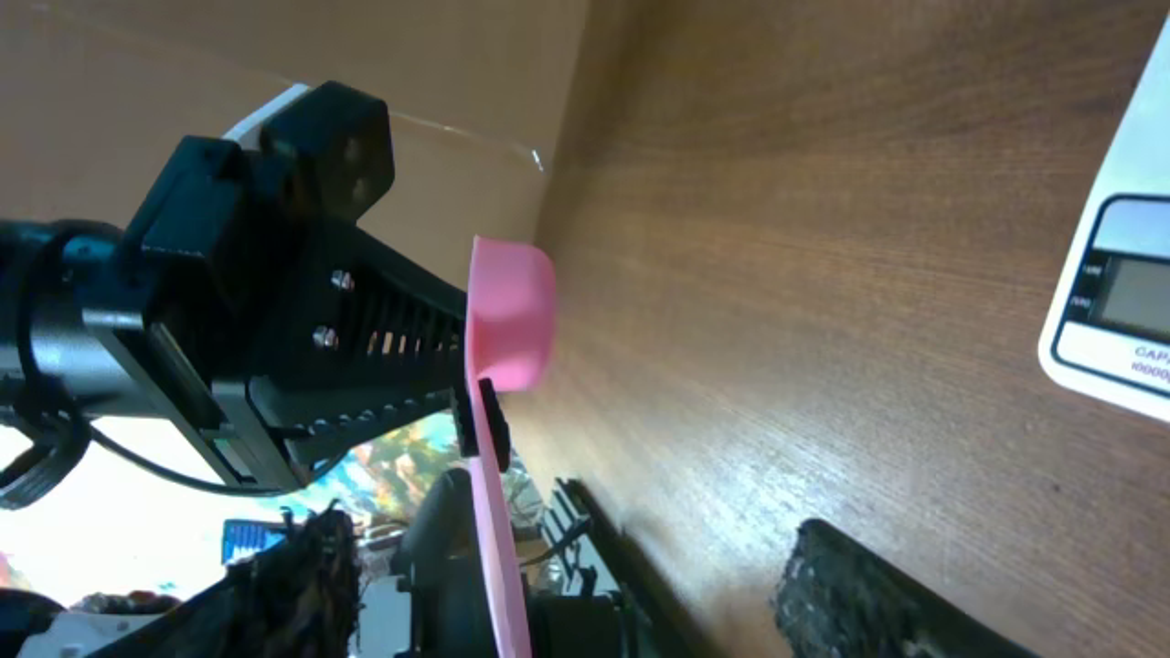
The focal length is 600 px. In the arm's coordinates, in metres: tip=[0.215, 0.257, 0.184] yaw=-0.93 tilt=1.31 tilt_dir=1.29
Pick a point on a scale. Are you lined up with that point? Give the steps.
Scale: pixel (1106, 326)
Spot straight below the gripper: right of the image
Gap right in the image ≈ 0.007 m, ignoring height (the point only appears left of the landing spot because of the viewpoint)
Gap up in the image ≈ 0.073 m
Image right, in the arm's axes = (cos(yaw), sin(yaw)) = (cos(-0.93), sin(-0.93)) = (0.598, -0.802)
Image up, in the arm's axes = (-sin(yaw), cos(yaw)) = (0.802, 0.598)
Move = gap right × image right + gap up × image up = 0.007 × (0.598, -0.802) + 0.073 × (0.802, 0.598) = (0.063, 0.038) m
Goal = tip + move = (0.215, 0.257) + (0.063, 0.038) = (0.278, 0.295) m
Length of the move = √(0.063² + 0.038²) = 0.074 m
Lined up (within 0.02 m)? 0.074 ≥ 0.02, so no
